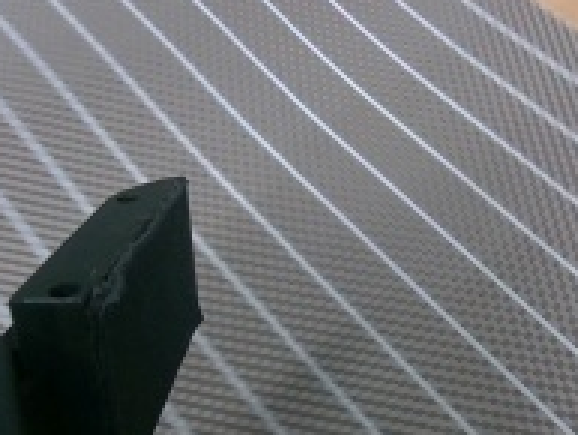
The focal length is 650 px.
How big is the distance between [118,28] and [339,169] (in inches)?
2.75

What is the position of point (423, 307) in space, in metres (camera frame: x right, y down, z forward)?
(0.027, 0.018, 0.127)

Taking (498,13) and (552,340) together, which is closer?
(552,340)

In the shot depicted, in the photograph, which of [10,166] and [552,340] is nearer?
[552,340]

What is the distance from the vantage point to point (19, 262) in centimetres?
14.0

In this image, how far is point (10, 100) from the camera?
0.528 ft

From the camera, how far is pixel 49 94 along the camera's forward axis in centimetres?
16.1

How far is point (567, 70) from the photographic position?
15.0cm

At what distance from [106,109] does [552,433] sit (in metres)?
0.12

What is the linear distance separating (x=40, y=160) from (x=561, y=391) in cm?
12.1

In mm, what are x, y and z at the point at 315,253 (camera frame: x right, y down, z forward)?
(6, 8, 134)

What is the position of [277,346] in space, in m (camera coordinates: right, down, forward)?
(-0.002, 0.025, 0.126)

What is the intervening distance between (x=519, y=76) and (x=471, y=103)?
0.047 feet

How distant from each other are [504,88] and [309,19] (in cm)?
5.1

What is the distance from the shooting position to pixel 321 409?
120 mm

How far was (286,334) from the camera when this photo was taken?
127mm

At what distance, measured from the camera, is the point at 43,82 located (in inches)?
6.41

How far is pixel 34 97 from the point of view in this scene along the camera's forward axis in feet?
0.53

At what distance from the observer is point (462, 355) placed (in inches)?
4.77
